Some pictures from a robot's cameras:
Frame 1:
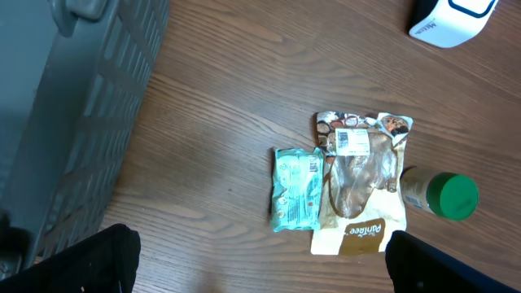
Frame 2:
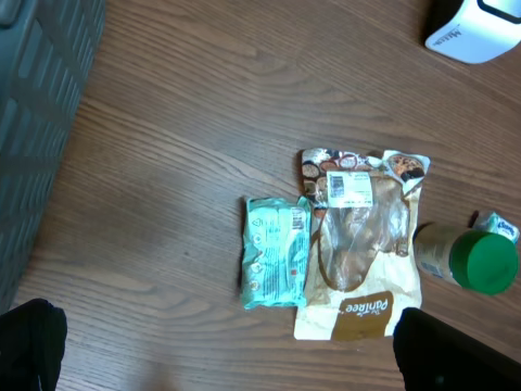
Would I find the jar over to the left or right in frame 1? right
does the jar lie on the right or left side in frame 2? right
